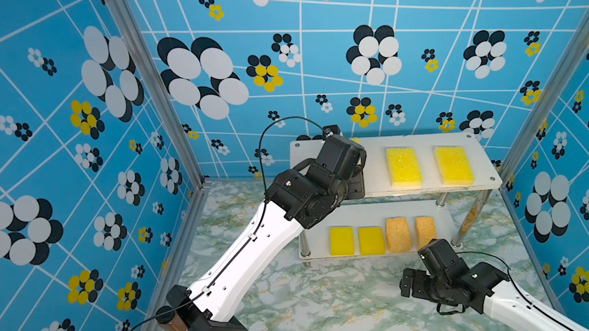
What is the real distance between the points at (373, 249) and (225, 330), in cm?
57.9
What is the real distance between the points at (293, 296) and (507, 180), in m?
0.930
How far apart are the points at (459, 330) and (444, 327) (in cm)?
4.2
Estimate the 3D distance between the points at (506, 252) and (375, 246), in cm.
44.0
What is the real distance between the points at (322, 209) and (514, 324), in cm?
36.8
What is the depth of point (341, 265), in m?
0.996
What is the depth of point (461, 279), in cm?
57.8
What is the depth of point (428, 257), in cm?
65.1
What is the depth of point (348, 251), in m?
0.951
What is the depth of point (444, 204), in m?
1.062
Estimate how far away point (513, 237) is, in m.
1.059
